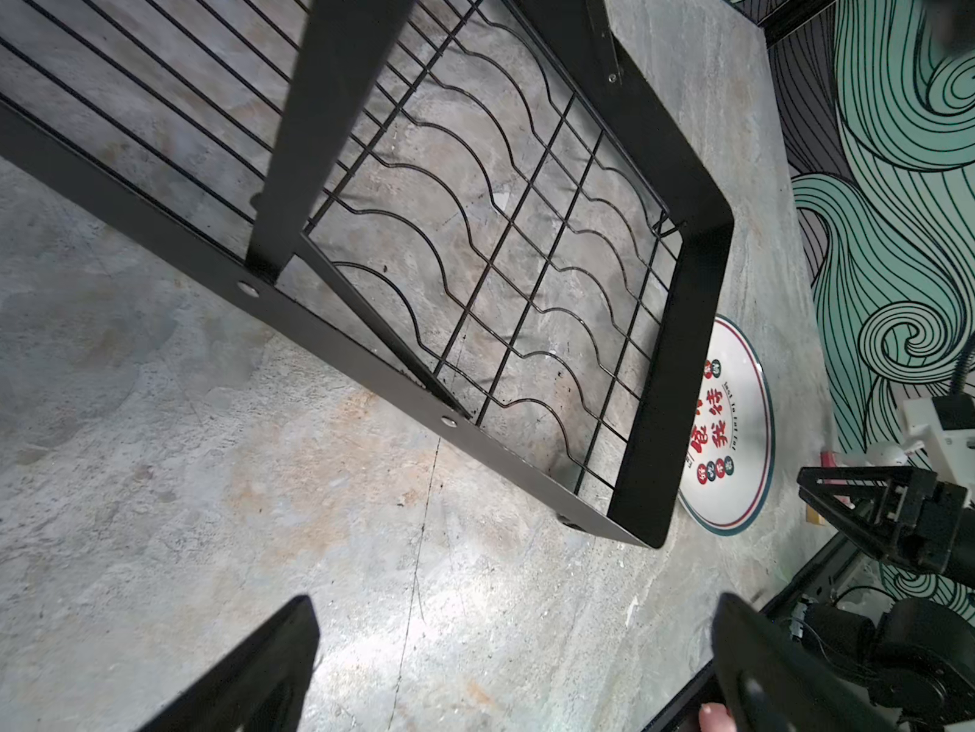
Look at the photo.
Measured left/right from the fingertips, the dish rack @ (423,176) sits 5 cm left.
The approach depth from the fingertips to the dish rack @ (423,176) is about 22 cm.
